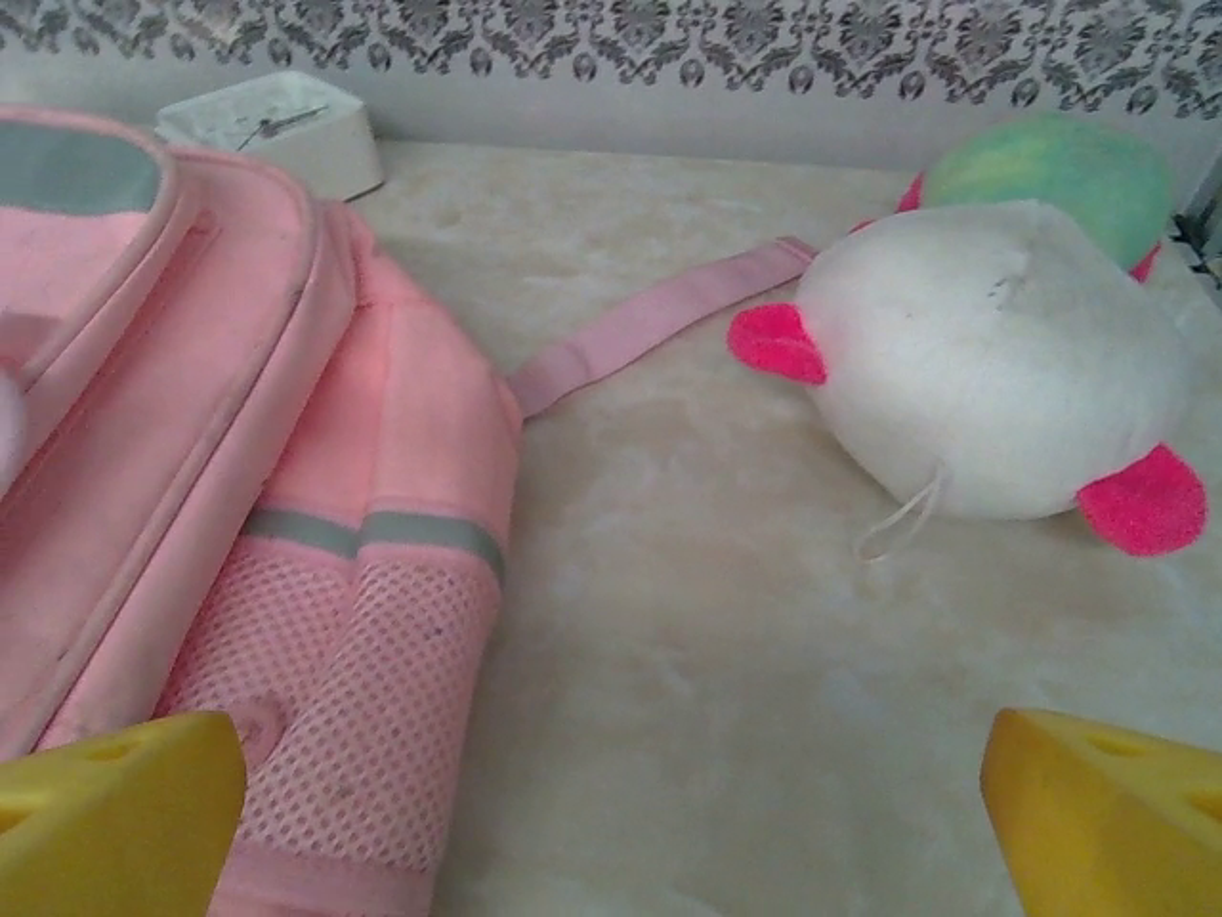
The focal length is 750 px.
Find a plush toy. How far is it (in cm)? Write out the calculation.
Position in the image: (1012, 365)
Edges: (860, 230), (1161, 553)
Apparent span = sqrt((1161 - 860)^2 + (553 - 230)^2) = 442 px
Real span ≈ 13.4 cm
Depth = focal length * real span / apparent span = 750 * 13.4 / 442 = 22.7 cm
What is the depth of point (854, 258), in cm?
24.3
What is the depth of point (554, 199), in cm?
40.2
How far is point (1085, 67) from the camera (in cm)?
38.7
